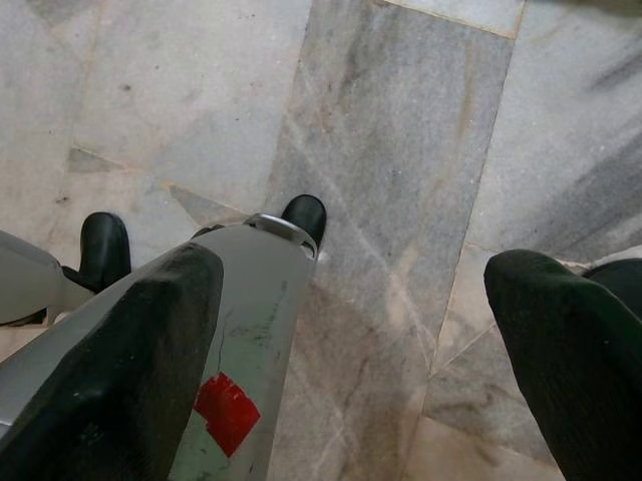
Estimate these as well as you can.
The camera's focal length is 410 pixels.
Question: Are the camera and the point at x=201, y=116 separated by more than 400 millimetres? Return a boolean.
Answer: true

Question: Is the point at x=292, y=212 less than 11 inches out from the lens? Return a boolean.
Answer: false

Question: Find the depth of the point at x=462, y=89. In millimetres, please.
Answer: 627 millimetres

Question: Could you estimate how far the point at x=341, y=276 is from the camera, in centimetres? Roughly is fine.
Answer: 67 centimetres

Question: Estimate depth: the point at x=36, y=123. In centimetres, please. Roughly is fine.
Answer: 65 centimetres

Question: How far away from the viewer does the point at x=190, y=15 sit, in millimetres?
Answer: 631 millimetres

